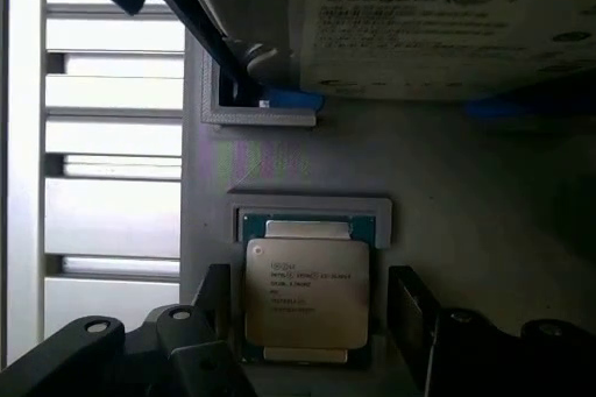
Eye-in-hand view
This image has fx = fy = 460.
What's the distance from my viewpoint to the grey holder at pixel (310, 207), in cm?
15.5 cm

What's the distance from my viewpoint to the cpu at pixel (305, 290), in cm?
15.0 cm

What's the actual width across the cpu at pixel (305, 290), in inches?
1.6 in

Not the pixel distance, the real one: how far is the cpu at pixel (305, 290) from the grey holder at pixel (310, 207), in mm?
27 mm

